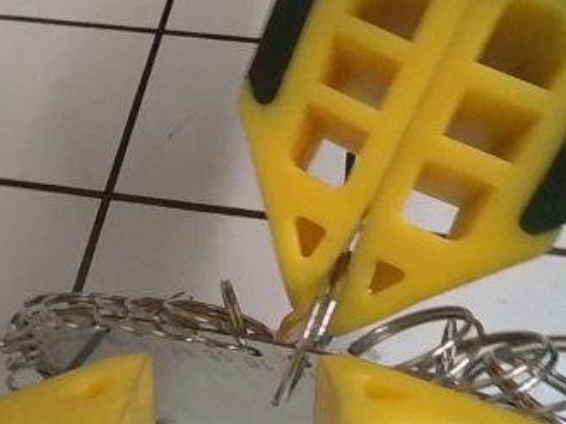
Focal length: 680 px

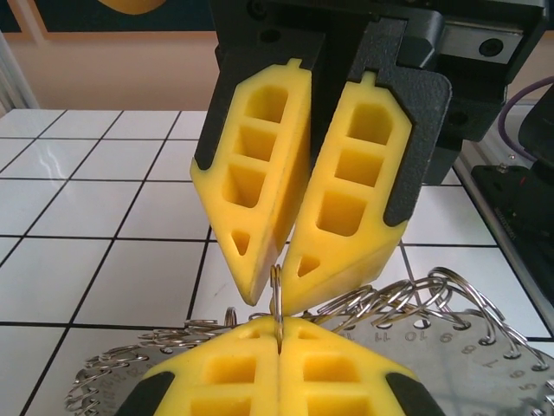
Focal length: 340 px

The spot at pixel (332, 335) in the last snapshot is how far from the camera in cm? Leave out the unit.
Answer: 8.0
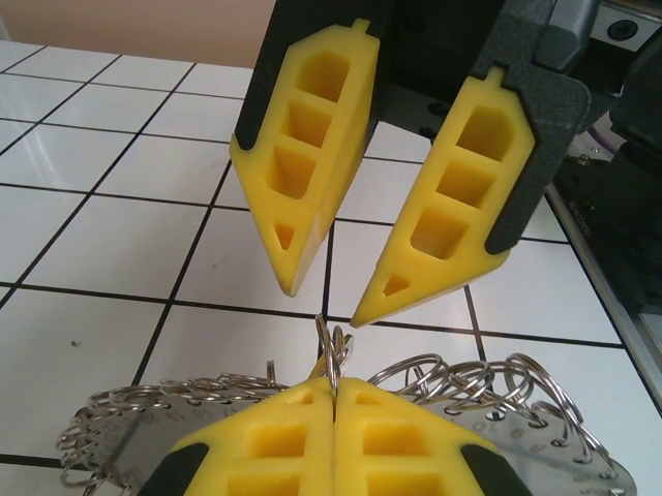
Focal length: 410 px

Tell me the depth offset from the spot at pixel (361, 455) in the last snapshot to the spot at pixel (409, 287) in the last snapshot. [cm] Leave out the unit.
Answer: 3.1
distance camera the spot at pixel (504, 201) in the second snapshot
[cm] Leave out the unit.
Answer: 38.7
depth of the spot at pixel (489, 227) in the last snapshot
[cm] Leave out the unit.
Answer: 9.0
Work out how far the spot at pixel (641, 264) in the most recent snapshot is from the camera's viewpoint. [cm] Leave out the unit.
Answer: 31.7
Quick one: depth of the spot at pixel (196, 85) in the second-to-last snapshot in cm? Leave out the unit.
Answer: 60.5
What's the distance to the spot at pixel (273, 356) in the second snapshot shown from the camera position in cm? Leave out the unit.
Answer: 7.0
